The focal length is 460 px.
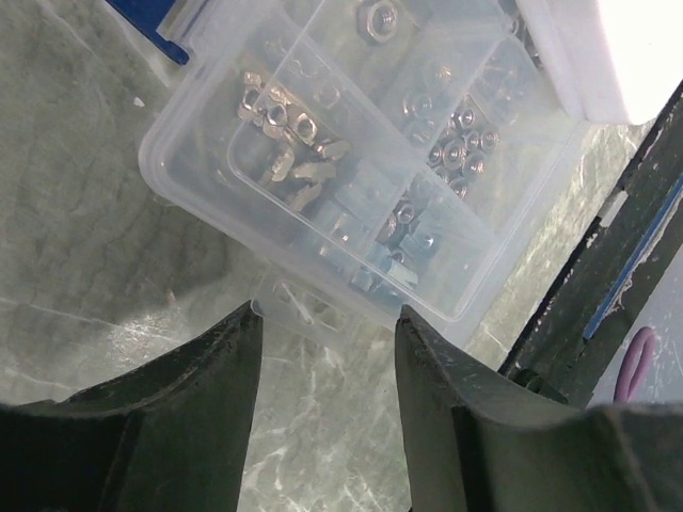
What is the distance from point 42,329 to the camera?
0.137 metres

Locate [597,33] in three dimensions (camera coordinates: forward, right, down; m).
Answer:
(0.124, 0.070, -0.061)

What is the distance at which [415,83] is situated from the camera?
0.597 feet

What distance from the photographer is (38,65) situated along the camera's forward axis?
0.387 feet

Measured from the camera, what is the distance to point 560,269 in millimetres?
286

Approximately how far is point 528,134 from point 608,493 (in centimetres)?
22.2

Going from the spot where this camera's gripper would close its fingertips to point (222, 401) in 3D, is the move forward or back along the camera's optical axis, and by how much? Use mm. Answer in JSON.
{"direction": "back", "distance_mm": 49}

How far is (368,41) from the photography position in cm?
16.5

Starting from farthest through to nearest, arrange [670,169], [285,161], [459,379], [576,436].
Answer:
1. [670,169]
2. [285,161]
3. [459,379]
4. [576,436]

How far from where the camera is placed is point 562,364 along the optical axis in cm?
31.9

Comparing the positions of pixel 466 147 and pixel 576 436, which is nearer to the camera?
pixel 576 436

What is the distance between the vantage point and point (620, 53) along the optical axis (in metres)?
0.127

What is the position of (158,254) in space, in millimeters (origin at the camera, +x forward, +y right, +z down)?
(149, -59, 0)

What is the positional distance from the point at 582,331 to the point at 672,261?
121mm

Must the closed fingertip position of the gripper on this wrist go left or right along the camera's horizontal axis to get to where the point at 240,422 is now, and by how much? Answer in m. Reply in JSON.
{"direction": "left", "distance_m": 0.022}

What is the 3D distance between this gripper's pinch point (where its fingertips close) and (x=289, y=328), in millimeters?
42

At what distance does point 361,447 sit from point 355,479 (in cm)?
2.1

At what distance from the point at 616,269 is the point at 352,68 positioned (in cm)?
25.8

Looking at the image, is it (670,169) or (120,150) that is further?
(670,169)

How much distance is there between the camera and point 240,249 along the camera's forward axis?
164 mm

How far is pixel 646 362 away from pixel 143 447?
442mm

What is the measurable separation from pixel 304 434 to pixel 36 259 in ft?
0.434

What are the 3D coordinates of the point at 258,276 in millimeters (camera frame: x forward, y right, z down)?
(171, -30, 8)

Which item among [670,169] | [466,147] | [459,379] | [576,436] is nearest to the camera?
[576,436]

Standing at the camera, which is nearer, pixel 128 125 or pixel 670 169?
pixel 128 125

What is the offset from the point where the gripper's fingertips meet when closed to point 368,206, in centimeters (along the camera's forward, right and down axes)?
(3.7, 1.5, -3.8)

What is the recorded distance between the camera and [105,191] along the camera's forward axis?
0.443ft
